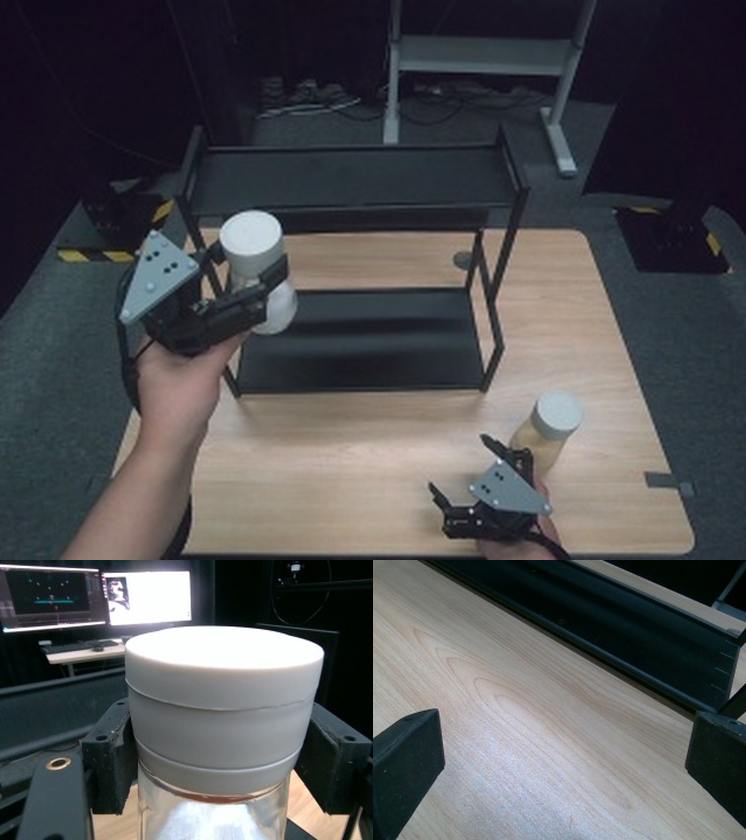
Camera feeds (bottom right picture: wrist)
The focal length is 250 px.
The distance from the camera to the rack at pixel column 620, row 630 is 0.354 meters.
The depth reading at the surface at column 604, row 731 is 0.245 meters.
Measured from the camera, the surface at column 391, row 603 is 0.307 meters away.
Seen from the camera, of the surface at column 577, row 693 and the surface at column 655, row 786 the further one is the surface at column 577, row 693.
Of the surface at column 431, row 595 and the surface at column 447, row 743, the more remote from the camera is the surface at column 431, row 595.
